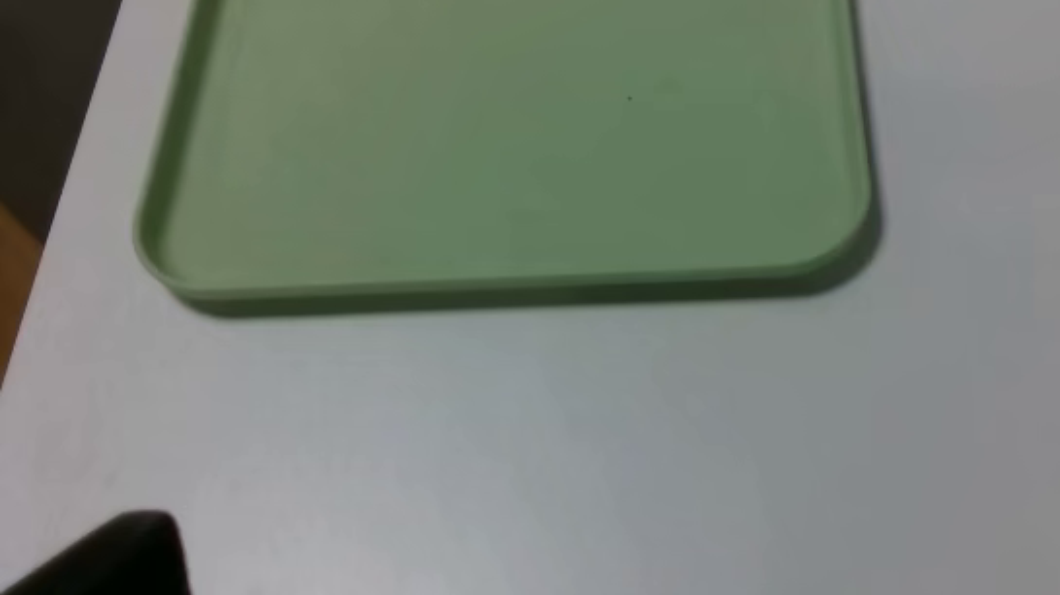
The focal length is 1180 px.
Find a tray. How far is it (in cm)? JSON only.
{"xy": [502, 63], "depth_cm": 45.6}
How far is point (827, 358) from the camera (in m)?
0.379
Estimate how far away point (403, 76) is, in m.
0.457
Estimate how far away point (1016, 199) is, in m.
0.403
